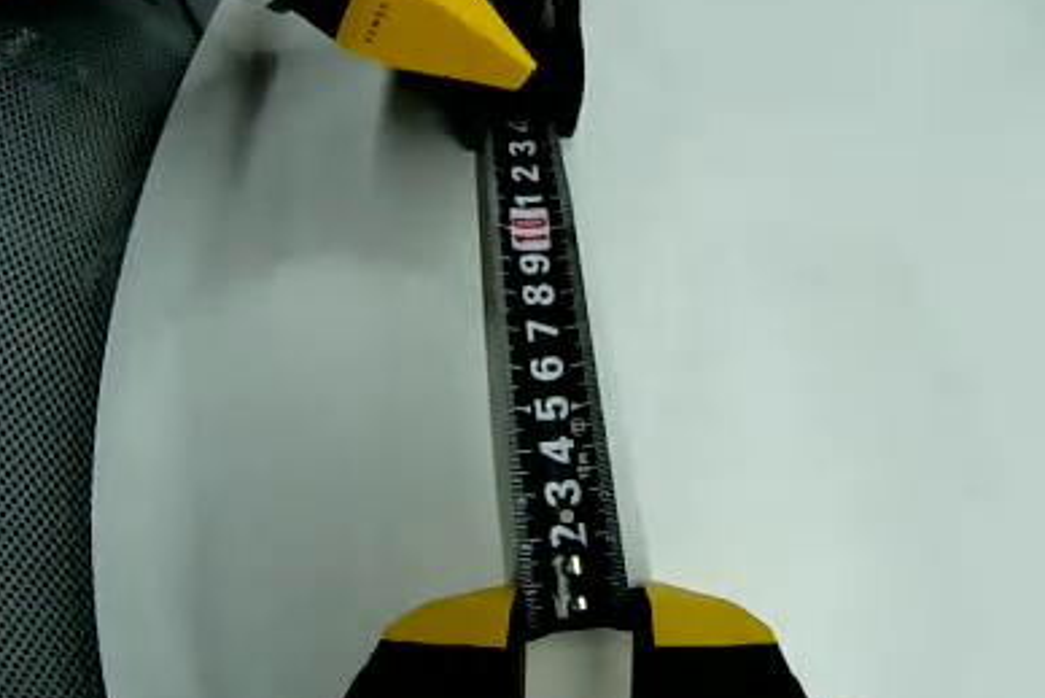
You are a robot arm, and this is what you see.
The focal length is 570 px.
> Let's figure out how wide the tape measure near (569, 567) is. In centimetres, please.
2.2 centimetres
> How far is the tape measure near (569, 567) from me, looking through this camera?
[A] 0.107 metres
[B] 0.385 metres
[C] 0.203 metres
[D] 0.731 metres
[A]
